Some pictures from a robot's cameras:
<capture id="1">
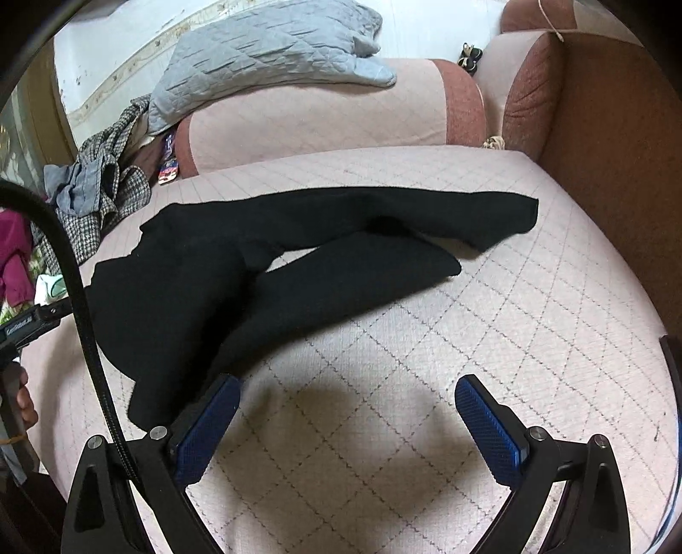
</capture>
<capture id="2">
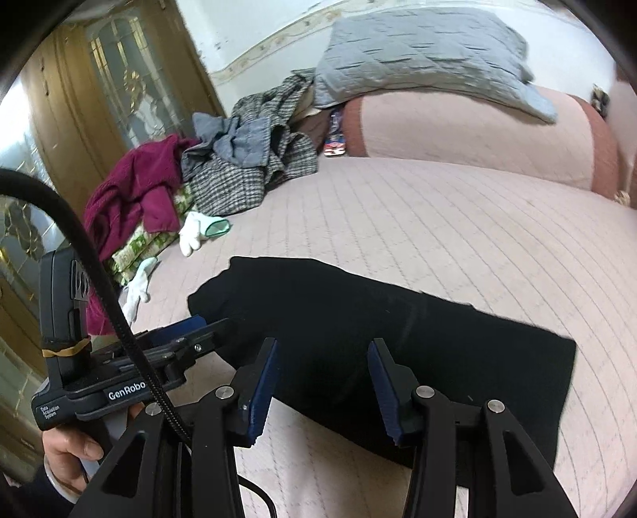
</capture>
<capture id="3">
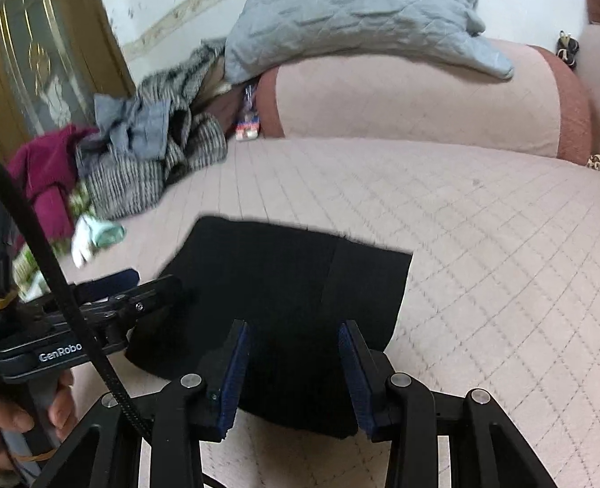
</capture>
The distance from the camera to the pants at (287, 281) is 17.7 cm.
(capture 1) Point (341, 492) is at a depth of 10.9 cm.
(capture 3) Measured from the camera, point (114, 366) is 21.3 cm away.
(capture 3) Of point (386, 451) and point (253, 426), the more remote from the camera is point (253, 426).
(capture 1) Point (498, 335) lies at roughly 15.5 cm from the camera.
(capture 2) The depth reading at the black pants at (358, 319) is 20.6 cm.
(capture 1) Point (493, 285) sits 18.5 cm from the camera.
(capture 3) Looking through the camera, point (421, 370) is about 16.6 cm away.
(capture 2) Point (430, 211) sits 33.6 cm from the camera.
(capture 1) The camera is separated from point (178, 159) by 54.3 cm.
